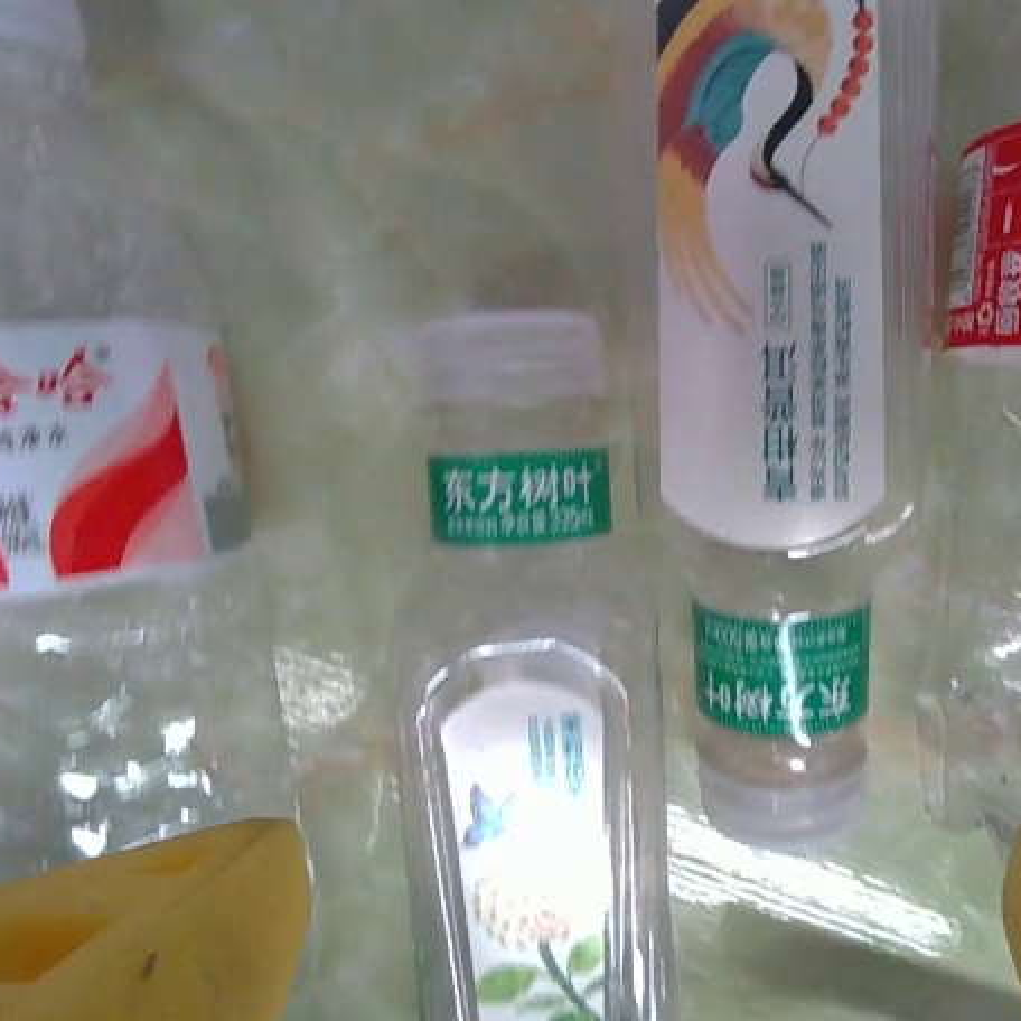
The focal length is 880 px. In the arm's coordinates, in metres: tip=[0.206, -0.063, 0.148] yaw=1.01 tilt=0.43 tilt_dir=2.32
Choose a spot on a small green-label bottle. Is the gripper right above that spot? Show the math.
Small green-label bottle: pixel (522, 829)
Spot straight below the gripper: (606, 633)
Offset right in the image ~ -0.017 m
Offset up in the image ~ -0.038 m
Image right, in the arm's axes = (cos(yaw), sin(yaw)) = (cos(1.01), sin(1.01)) = (0.532, 0.847)
Image up, in the arm's axes = (-sin(yaw), cos(yaw)) = (-0.847, 0.532)
Move = offset right * image right + offset up * image up = -0.017 * (0.532, 0.847) + (-0.038) * (-0.847, 0.532) = (0.023, -0.035) m
Target = tip + move = (0.206, -0.063) + (0.023, -0.035) = (0.229, -0.098) m
Length of the move = sqrt(0.023**2 + (-0.035)**2) = 0.042 m
Lined up (within 0.02 m)? 0.042 >= 0.02, so no
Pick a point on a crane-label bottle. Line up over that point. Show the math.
Crane-label bottle: pixel (775, 404)
Spot straight below the gripper: (606, 633)
Offset right in the image ~ 0.030 m
Offset up in the image ~ 0.047 m
Image right, in the arm's axes = (cos(yaw), sin(yaw)) = (cos(1.01), sin(1.01)) = (0.532, 0.847)
Image up, in the arm's axes = (-sin(yaw), cos(yaw)) = (-0.847, 0.532)
Move = offset right * image right + offset up * image up = 0.030 * (0.532, 0.847) + 0.047 * (-0.847, 0.532) = (-0.024, 0.050) m
Target = tip + move = (0.206, -0.063) + (-0.024, 0.050) = (0.182, -0.013) m
Length of the move = sqrt((-0.024)**2 + 0.050**2) = 0.055 m
Lined up before moving (within 0.02 m)? 0.055 >= 0.02, so no
